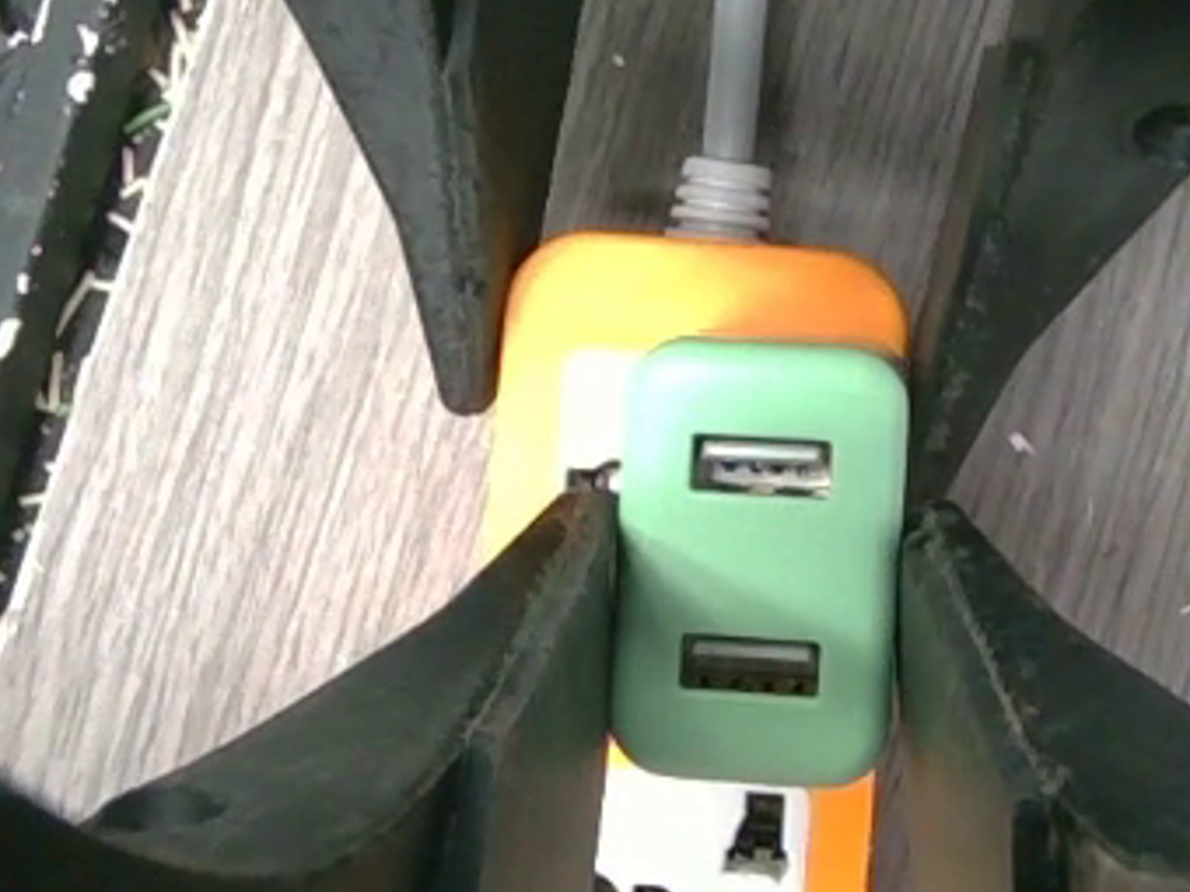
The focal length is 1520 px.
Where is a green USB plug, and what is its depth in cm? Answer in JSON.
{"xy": [761, 418], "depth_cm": 13.4}
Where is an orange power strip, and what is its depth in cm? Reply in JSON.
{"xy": [649, 278], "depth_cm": 17.2}
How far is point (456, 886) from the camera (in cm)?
7.8
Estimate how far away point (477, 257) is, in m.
0.162
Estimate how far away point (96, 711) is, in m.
0.209
